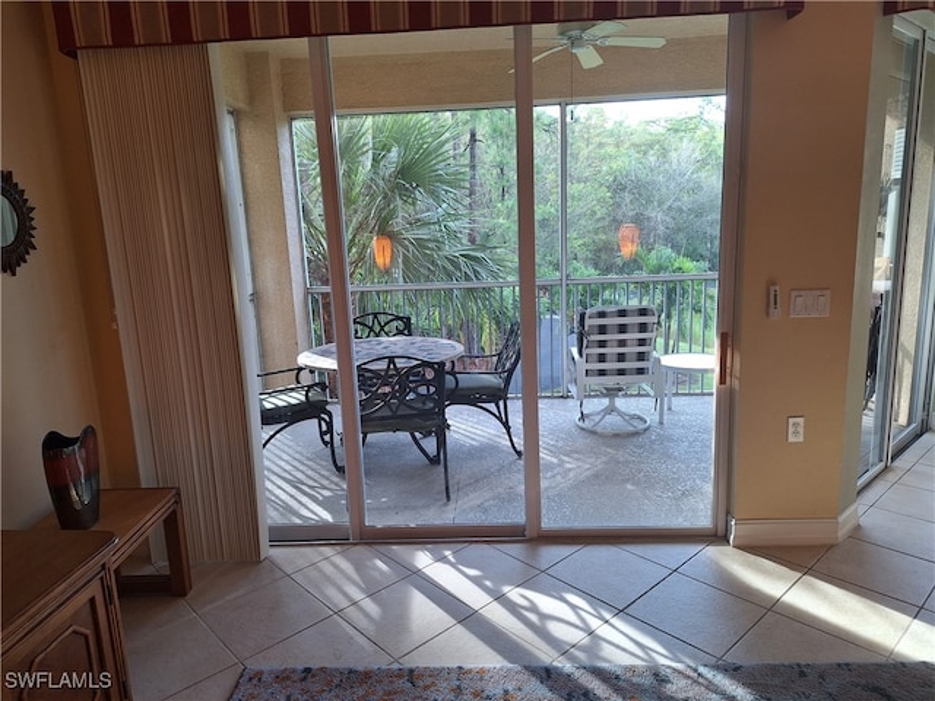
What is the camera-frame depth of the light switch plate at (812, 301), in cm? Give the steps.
Opposite edges: (789, 303), (830, 303)
Physical size across the line of sight: about 16.4 cm
Apparent size = 830 - 789 = 41 px
Focal length: about 600 px
Depth = focal length * physical size / apparent size = 600 * 16.4 / 41 = 240.0 cm
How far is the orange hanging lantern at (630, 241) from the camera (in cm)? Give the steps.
Opposite edges: (630, 222), (628, 260)
Physical size across the line of sight: about 17.7 cm
Apparent size = sqrt((630 - 628)^2 + (260 - 222)^2) = 38 px
Depth = focal length * physical size / apparent size = 600 * 17.7 / 38 = 279.5 cm
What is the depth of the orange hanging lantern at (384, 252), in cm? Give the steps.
Opposite edges: (381, 234), (385, 272)
Physical size across the line of sight: about 17.4 cm
Apparent size = sqrt((385 - 381)^2 + (272 - 234)^2) = 38 px
Depth = focal length * physical size / apparent size = 600 * 17.4 / 38 = 274.7 cm
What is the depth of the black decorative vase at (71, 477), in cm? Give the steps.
Opposite edges: (58, 431), (69, 529)
Physical size across the line of sight: about 32.2 cm
Apparent size = sqrt((69 - 58)^2 + (529 - 431)^2) = 99 px
Depth = focal length * physical size / apparent size = 600 * 32.2 / 99 = 195.2 cm
